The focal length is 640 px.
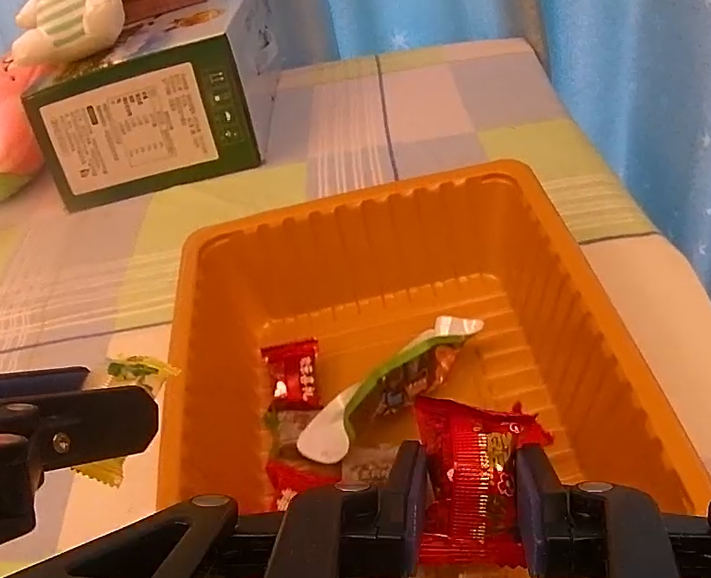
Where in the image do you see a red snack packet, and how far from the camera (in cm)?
(472, 484), 13.3 cm

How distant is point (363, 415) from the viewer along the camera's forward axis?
320 mm

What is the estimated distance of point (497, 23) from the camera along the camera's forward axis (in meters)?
0.724

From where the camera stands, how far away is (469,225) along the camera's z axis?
0.396 m

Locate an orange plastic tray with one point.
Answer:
[352, 214]

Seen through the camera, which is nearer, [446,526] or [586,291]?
[446,526]

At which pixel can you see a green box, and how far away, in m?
(148,130), 0.537 m

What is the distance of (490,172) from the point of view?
384mm

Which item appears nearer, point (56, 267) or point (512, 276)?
point (512, 276)

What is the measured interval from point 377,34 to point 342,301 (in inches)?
21.38

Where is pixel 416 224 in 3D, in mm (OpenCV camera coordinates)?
(37, -39, 394)

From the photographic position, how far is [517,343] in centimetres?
36.2

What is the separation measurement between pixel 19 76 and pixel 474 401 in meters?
0.590

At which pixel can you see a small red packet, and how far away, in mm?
[290,368], 363 mm

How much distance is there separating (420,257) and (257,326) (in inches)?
4.37

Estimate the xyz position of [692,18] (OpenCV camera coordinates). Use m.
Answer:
(0.387, -0.329, 0.648)

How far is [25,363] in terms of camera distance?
1.445ft

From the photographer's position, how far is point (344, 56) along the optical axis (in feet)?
2.660

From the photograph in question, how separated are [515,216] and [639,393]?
155 millimetres

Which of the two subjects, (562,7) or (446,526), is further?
(562,7)

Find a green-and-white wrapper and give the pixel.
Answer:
[390,384]

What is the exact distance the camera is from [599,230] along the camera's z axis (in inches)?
16.49
